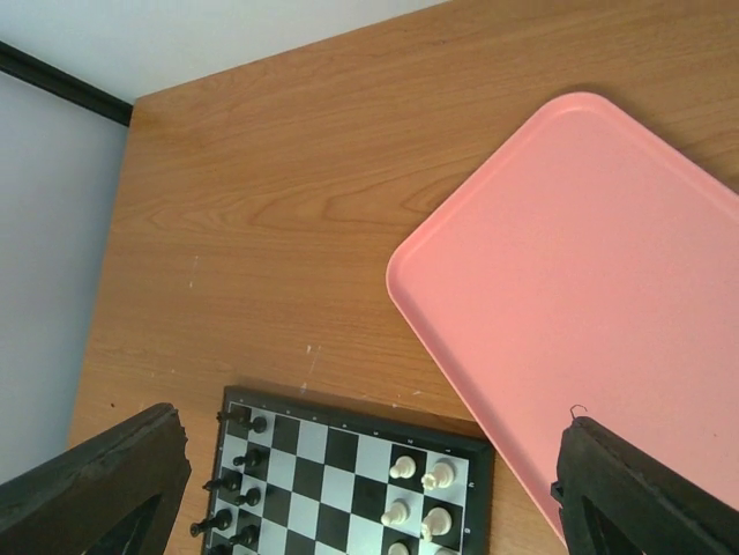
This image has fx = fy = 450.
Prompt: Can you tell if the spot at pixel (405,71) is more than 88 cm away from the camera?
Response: No

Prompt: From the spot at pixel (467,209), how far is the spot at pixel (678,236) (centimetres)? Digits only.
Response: 15

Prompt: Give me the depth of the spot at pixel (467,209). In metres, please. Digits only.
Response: 0.38

